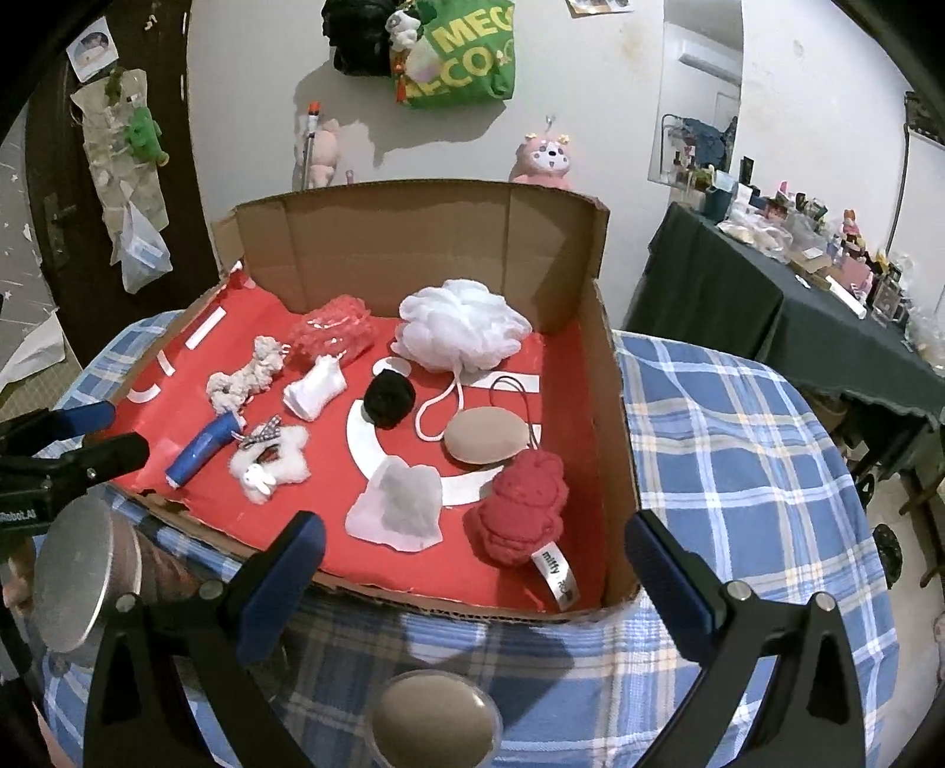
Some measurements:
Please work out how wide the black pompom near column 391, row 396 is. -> 1.4in
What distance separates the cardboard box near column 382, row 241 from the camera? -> 11.6in
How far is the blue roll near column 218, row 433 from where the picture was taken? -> 8.6in
